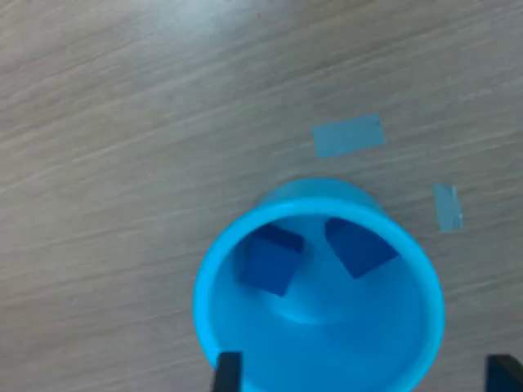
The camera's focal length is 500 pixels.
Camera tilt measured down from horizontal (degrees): 73°
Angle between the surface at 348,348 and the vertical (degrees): 3°
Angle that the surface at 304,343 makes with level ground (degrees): 87°
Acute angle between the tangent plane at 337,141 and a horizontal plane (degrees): 1°
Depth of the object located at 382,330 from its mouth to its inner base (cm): 7.2 cm
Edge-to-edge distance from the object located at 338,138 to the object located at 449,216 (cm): 3.4 cm
